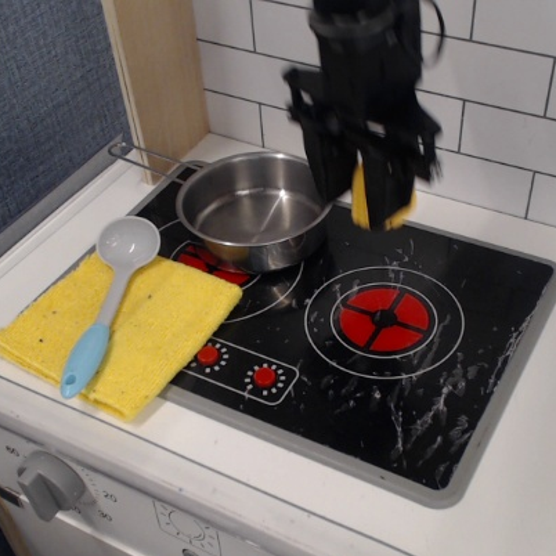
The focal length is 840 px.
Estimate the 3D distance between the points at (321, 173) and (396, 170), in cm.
5.5
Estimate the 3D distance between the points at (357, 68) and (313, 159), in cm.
7.3
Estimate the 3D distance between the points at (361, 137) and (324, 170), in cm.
3.5
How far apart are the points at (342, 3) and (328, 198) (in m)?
0.12
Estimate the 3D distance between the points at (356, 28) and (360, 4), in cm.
1.0
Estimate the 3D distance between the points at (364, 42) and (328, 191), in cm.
10.0
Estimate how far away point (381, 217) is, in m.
0.44
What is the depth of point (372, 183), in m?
0.43
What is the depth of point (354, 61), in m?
0.39
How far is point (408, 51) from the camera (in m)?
0.41
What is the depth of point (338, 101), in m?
0.42
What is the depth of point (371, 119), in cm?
40.7
